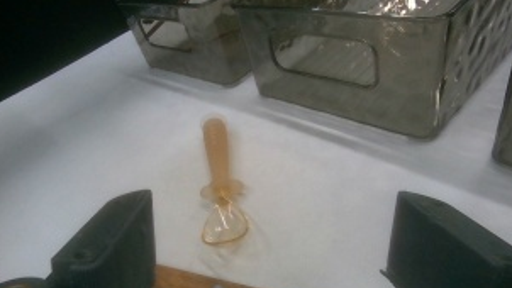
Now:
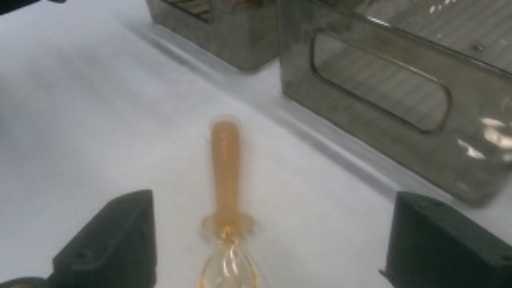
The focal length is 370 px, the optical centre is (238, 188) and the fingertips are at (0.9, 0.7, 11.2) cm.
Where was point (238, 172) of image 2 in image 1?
[227, 153]
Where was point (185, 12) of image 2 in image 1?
[172, 50]
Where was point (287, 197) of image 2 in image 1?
[270, 164]
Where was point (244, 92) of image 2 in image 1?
[229, 100]
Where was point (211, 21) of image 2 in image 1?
[192, 50]
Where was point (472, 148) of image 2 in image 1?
[405, 89]
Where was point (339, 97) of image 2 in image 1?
[302, 81]
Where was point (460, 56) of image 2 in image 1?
[373, 18]
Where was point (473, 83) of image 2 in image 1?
[387, 35]
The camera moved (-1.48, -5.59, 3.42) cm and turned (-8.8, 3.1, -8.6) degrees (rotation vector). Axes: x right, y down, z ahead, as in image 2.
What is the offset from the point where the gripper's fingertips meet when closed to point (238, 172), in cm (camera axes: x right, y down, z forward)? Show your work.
In image 1: (227, 153)
Lens distortion: small
Corrected for the turn = (227, 153) rotated by (8.8, -3.1, 8.6) degrees = (216, 92)
Disparity in y = 92 − 172 = -80 px
Pixels from centre = 92 − 188 = -96 px
Depth = (focal length × move down − pixels from centre × move ahead) / disparity = (370 × (-5.59) − (-96) × 3.42) / (-80) = (-2068.3 − (-328.32)) / (-80) = -1739.98 / (-80) = 21.7 cm
Right of the camera = (x − centre x) × depth / focal length = (238 − 238) × 21.7 / 370 = 0.0 cm
Down from the camera = (y − centre y) × depth / focal length = (172 − 188) × 21.7 / 370 = -0.9 cm
From the fingertips = (right, down, depth) − fingertips = (0.0, -0.9, 21.7) − (0.9, 0.7, 11.2) = (-0.9, -1.6, 10.5) cm
If I closed now, would that point be between the fingertips? no
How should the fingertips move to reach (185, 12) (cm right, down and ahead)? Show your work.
In image 1: (172, 50)
Lens distortion: small
Corrected for the turn = (172, 50) rotated by (8.8, -3.1, 8.6) degrees = (173, -32)
Disparity in y = -32 − 12 = -44 px
Pixels from centre = -32 − 188 = -220 px
Depth = (focal length × move down − pixels from centre × move ahead) / disparity = (370 × (-5.59) − (-220) × 3.42) / (-44) = (-2068.3 − (-752.4)) / (-44) = -1315.9 / (-44) = 29.9 cm
Right of the camera = (x − centre x) × depth / focal length = (185 − 238) × 29.9 / 370 = -4.3 cm
Down from the camera = (y − centre y) × depth / focal length = (12 − 188) × 29.9 / 370 = -14.2 cm
From the fingertips = (right, down, depth) − fingertips = (-4.3, -14.2, 29.9) − (0.9, 0.7, 11.2) = (-5.2, -14.9, 18.7) cm
If I closed now, would that point be between the fingertips? no
